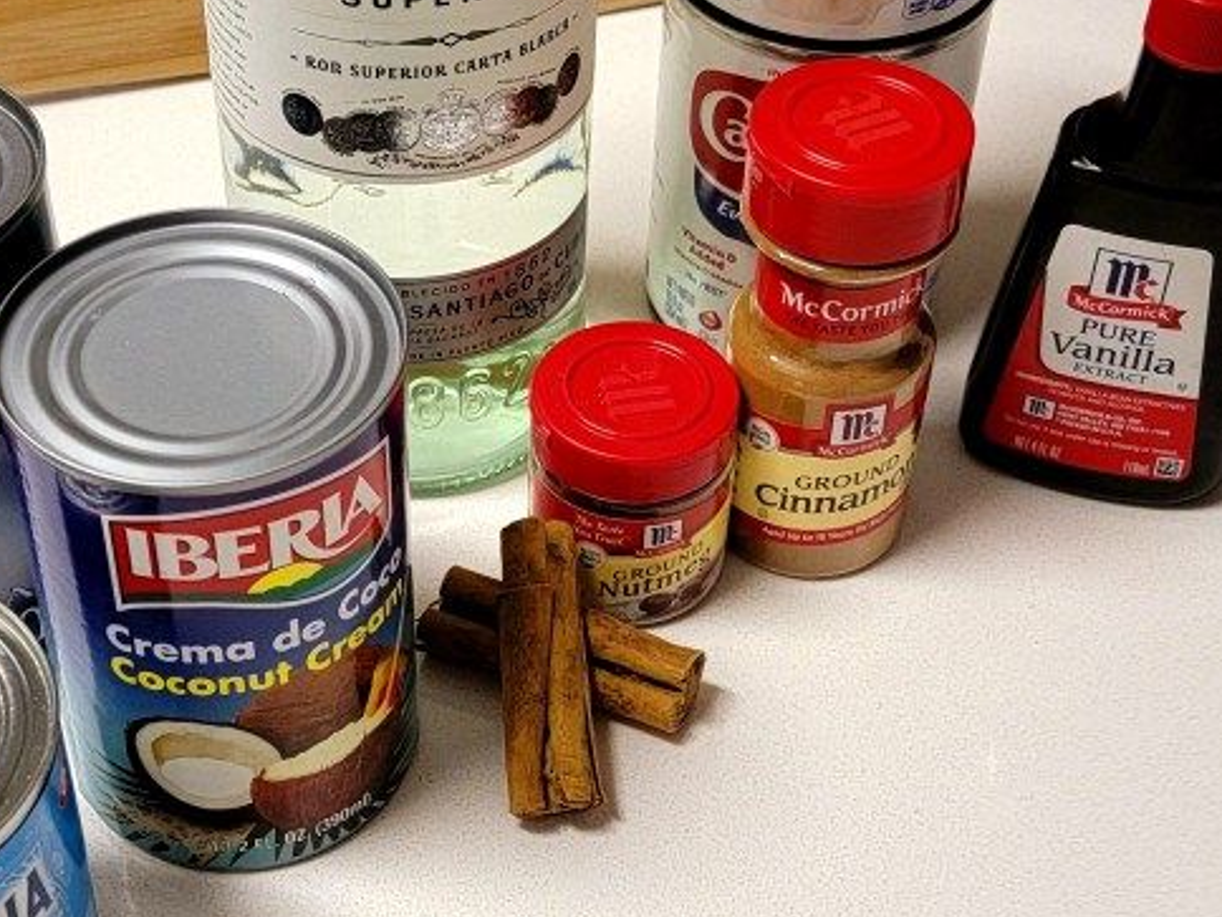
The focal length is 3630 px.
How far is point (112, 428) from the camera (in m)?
0.64
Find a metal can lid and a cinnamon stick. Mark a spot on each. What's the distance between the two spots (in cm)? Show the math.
Metal can lid: at (195, 349), depth ≈ 65.5 cm
Cinnamon stick: at (544, 673), depth ≈ 70.1 cm
Offset across the image ≈ 9.0 cm
Depth offset = 70.1 − 65.5 = 4.6 cm
Total distance = √(offset across the image² + depth offset²) = √(9.0² + 4.6²) = 10.1 cm
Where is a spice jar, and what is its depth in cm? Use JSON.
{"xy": [839, 306], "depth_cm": 70.1}
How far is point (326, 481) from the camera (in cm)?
62.9
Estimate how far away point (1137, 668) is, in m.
0.73
